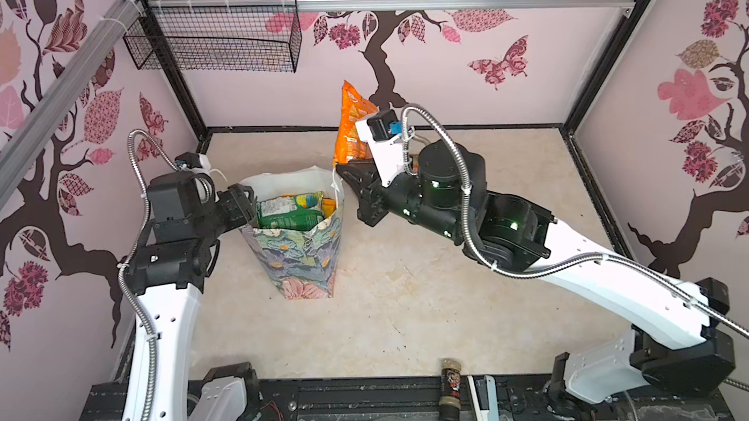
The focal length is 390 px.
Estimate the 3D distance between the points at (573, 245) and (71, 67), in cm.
86.6
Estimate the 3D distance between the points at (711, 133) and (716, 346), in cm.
57.2
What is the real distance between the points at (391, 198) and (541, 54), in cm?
84.5
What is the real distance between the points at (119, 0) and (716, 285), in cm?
114.2
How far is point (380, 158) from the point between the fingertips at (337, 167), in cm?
11.2
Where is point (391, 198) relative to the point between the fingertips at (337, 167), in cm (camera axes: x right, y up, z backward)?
7.7, -4.0, 7.9
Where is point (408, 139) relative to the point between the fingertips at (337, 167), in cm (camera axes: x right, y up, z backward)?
9.5, 3.4, 11.2
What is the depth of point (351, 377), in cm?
79.8
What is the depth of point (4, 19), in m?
0.59
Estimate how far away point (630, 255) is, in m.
1.01
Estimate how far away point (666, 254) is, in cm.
94.3
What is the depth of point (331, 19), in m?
1.00
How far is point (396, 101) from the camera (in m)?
1.21
